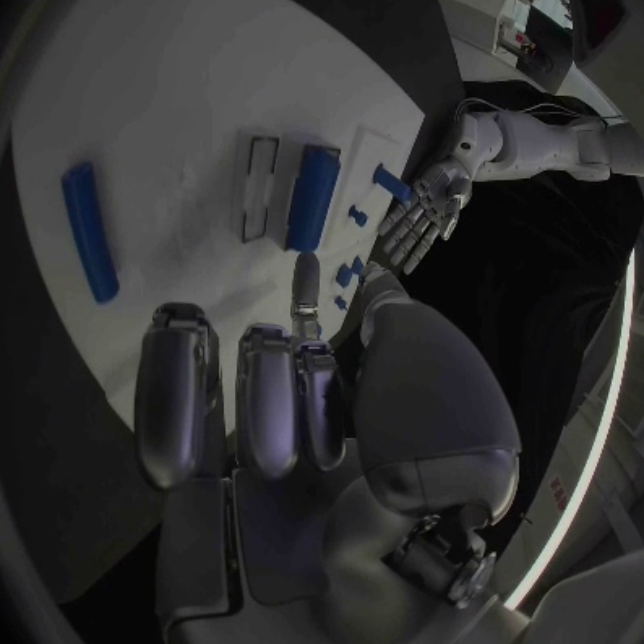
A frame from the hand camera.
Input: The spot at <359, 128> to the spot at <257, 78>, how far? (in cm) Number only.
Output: 11.6
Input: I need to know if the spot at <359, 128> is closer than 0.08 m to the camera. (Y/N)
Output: N.
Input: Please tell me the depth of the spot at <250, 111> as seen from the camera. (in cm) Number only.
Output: 9.8
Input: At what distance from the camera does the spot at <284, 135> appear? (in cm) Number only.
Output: 12.4
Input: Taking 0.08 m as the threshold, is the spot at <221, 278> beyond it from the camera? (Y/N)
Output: Y.
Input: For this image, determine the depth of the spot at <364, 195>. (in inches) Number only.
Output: 9.4
